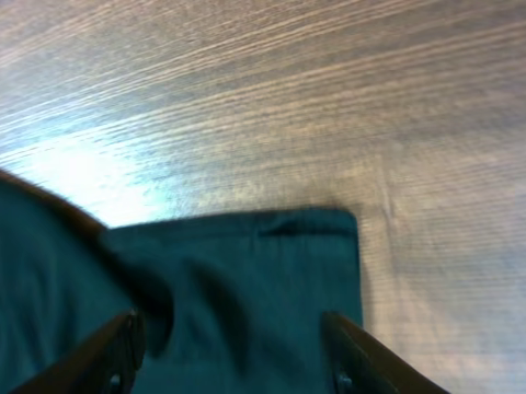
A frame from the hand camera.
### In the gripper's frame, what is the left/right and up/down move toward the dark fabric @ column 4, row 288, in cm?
left 15 / down 8

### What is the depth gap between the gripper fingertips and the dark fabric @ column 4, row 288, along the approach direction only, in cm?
12

